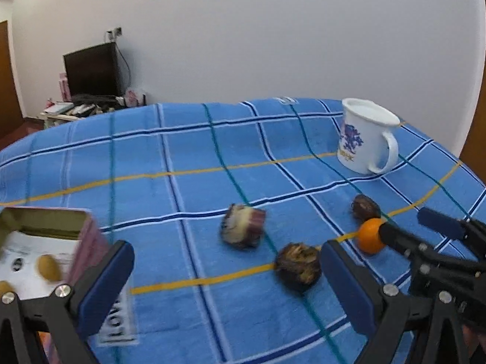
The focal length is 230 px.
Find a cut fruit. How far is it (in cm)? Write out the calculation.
Pixel: (243, 225)
Edges: (237, 248), (248, 206)
Size in pixels = √((248 - 237)² + (248 - 206)²) = 43 px
Physical size ≈ 3.9 cm
Distance from the camera = focal length · physical size / size in pixels = 230 · 3.9 / 43 = 20.9 cm
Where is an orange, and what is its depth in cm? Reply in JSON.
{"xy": [370, 241], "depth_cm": 18.2}
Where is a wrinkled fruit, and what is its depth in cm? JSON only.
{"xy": [298, 266], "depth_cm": 16.2}
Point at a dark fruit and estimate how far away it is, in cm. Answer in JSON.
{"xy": [364, 206], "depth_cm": 21.5}
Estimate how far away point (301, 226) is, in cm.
22.5
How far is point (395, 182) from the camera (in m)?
0.29
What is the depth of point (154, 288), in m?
0.17
